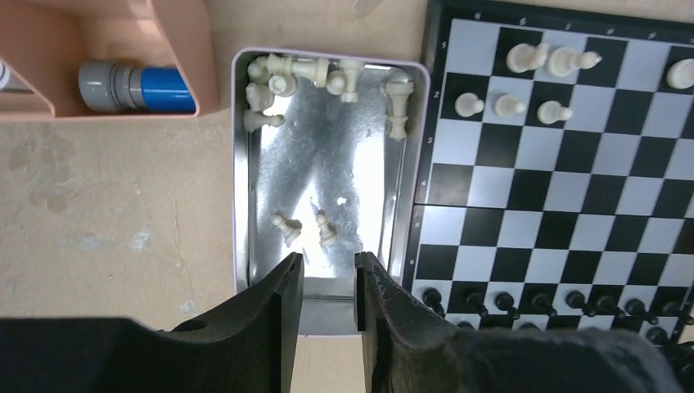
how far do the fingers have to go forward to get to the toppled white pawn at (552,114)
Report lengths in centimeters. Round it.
13 centimeters

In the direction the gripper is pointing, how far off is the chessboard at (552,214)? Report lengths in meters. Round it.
0.10 meters

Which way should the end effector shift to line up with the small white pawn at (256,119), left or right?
left

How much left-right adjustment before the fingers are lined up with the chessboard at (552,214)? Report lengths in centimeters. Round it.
17 centimeters to the right

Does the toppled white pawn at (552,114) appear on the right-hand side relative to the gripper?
yes

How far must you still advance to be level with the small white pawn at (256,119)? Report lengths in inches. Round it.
5 inches

